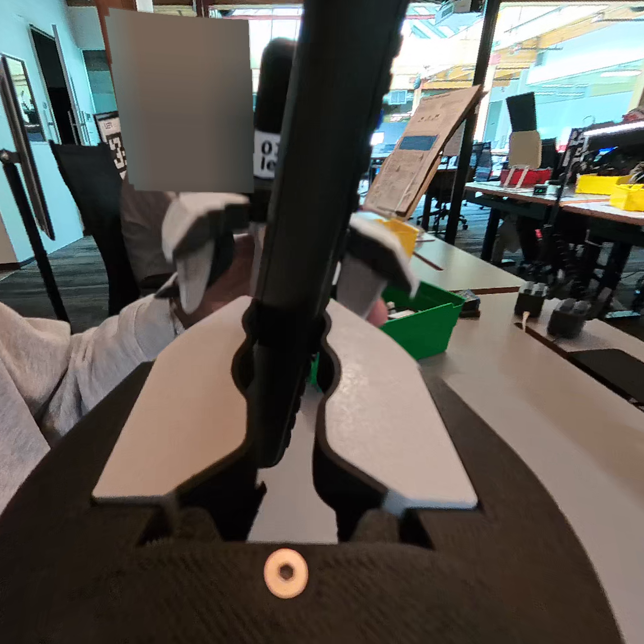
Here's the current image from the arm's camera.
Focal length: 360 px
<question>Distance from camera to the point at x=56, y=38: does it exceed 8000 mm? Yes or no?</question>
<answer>No</answer>
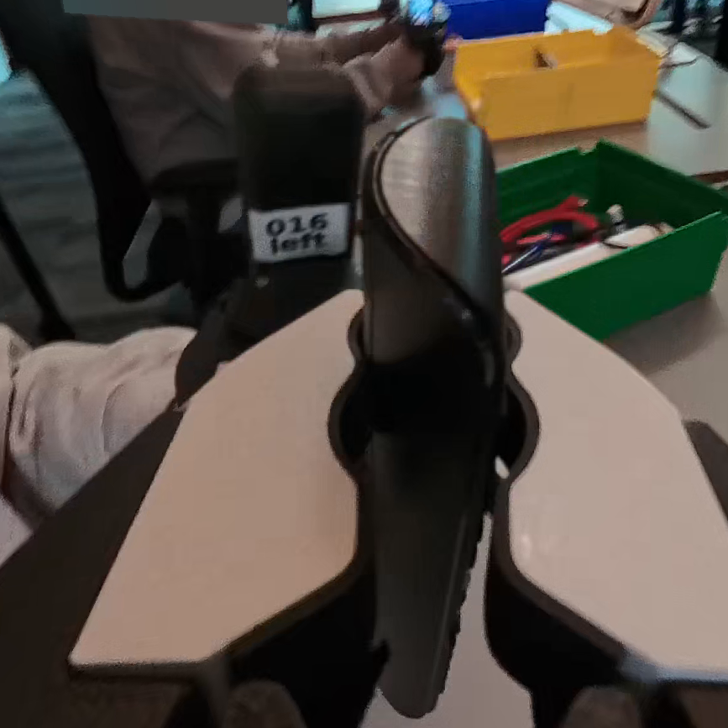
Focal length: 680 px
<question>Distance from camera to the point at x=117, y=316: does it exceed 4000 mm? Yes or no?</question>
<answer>No</answer>
